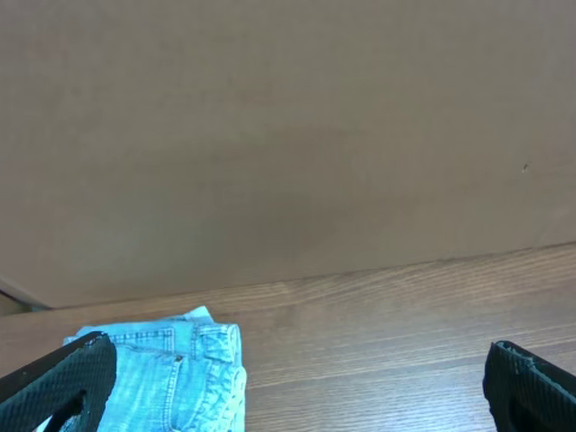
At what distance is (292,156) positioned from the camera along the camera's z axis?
16.15 inches

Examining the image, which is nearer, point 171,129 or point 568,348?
point 171,129

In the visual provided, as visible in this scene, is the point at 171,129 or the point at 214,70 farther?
the point at 171,129

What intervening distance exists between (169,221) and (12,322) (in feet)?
1.321

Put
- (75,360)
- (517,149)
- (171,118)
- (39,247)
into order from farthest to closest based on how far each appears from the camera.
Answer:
1. (39,247)
2. (517,149)
3. (171,118)
4. (75,360)

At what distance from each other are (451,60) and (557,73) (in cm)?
11.0

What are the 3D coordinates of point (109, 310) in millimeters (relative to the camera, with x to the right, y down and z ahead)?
(-298, 158, 661)

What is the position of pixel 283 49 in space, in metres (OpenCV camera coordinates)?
(-0.003, -0.132, 0.309)

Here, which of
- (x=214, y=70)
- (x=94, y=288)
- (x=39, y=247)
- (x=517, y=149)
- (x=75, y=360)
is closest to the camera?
(x=75, y=360)

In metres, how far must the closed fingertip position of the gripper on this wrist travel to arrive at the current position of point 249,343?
0.530

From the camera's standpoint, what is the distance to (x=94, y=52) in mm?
299

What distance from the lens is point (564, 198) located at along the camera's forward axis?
0.520m

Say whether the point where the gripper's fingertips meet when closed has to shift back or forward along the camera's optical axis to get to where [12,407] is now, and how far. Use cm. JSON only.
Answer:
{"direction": "back", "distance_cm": 3.0}

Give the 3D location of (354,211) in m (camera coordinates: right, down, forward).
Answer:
(0.087, -0.006, 0.504)

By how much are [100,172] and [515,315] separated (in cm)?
59.7

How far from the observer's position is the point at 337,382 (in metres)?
0.545

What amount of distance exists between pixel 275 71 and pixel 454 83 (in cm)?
16.3

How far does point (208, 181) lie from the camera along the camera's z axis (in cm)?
43.2

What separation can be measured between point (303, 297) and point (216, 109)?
1.228 feet

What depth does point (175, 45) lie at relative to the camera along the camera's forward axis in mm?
299

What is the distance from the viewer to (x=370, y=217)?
20.40 inches

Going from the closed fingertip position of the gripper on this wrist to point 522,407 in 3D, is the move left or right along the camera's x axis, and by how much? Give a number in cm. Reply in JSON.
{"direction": "right", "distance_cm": 4.6}

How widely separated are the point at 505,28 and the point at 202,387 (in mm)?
528

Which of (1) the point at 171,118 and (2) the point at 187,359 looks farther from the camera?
(2) the point at 187,359

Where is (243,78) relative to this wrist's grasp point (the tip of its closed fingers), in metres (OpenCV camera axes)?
(-0.040, -0.149, 0.233)

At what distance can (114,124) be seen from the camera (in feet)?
1.172

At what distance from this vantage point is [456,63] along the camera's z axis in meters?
0.330
